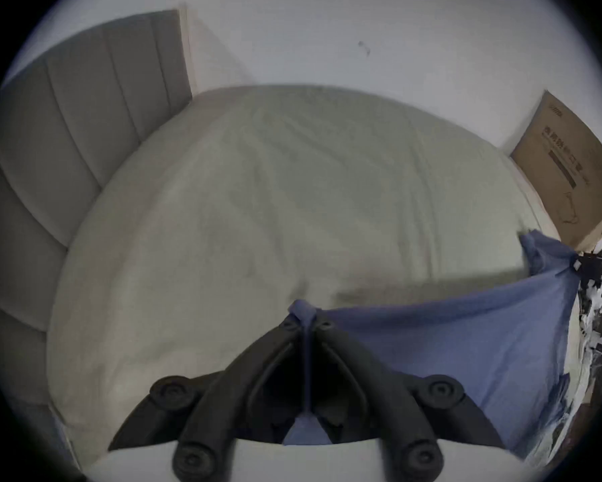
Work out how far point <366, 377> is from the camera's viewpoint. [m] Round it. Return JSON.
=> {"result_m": 0.05}
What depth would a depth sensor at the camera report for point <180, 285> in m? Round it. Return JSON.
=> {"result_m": 0.16}
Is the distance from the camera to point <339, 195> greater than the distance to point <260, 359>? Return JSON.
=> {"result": true}
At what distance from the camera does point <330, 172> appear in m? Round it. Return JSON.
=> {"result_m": 0.25}
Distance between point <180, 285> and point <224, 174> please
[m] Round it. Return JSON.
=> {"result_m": 0.16}
